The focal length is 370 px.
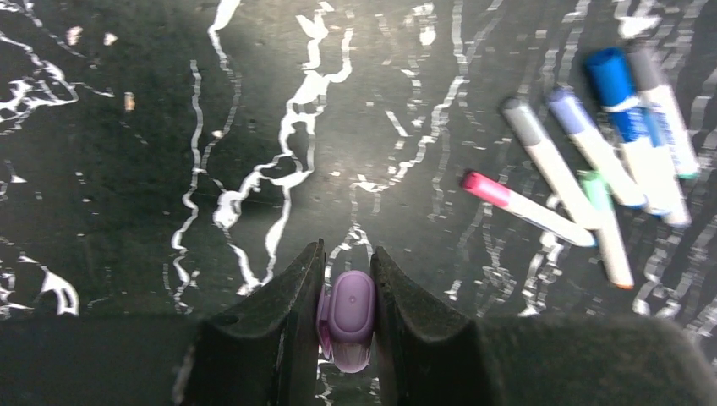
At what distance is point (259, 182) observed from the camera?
18.2 cm

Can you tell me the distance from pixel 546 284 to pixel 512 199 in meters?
0.097

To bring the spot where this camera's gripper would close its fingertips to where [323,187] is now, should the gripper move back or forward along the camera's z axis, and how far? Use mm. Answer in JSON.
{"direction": "forward", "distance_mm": 44}

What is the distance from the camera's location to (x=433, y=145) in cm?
20.4

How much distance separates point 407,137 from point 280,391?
0.510 feet

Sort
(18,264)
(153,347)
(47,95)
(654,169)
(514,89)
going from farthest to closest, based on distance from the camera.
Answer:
1. (654,169)
2. (514,89)
3. (18,264)
4. (47,95)
5. (153,347)

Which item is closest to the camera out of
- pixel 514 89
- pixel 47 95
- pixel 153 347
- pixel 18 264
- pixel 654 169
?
pixel 153 347

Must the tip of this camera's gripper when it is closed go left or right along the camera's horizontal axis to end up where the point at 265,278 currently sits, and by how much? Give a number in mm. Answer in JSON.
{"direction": "left", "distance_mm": 47}

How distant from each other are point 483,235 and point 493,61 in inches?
4.25

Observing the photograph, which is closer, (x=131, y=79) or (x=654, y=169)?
(x=131, y=79)

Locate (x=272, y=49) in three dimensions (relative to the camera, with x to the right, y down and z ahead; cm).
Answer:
(-3.5, -6.9, 16.1)

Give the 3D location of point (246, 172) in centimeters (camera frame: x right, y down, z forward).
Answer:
(-5.2, -1.6, 17.9)

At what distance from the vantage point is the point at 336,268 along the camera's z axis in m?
0.216

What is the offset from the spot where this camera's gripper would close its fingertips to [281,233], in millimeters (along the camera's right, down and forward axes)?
(-36, -5, 47)

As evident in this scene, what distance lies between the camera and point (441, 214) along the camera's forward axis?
224 mm

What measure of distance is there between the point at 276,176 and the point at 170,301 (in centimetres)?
8.8

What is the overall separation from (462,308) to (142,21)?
249 mm

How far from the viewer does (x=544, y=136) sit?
0.214 meters

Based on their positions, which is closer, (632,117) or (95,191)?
(95,191)

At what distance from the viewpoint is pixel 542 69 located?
20.6cm

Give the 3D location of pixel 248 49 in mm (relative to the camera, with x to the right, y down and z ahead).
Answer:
(-45, -68, 158)

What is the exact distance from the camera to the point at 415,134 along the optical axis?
7.79 inches

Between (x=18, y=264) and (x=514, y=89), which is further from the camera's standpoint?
(x=514, y=89)

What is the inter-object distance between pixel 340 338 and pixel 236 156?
10.7 cm

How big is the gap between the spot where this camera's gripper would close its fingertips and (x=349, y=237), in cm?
6.1

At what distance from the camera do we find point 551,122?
0.727 ft

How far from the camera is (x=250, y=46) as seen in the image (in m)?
0.158
